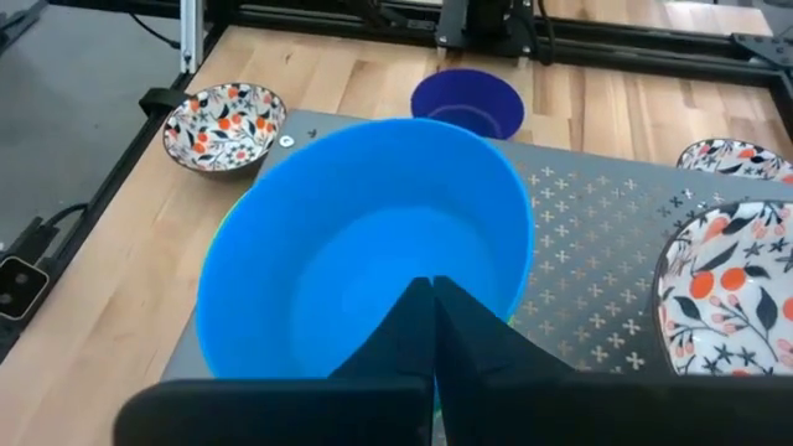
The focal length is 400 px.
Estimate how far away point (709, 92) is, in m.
0.50
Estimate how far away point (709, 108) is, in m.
0.48
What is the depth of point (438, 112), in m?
0.47
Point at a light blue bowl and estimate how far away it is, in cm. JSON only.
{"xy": [392, 205], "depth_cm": 17.0}
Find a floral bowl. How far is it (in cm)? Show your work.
Position in the image: (224, 123)
Edges: (200, 171), (242, 83)
Size in the image = sqrt((242 - 200)^2 + (171 - 83)^2) = 98 px
Real size ≈ 10.3 cm
Depth = focal length * real size / size in the image = 400 * 10.3 / 98 = 42.0 cm
